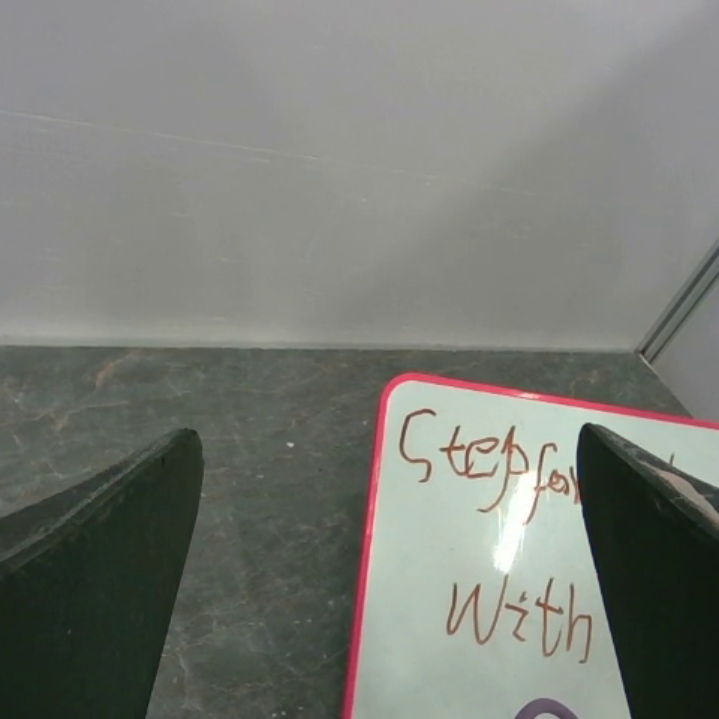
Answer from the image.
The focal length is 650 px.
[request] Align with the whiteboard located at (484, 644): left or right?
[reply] right
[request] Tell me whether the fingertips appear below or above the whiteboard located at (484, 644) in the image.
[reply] above
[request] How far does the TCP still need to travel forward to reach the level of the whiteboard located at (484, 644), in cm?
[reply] 5.9
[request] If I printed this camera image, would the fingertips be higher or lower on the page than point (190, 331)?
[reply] lower
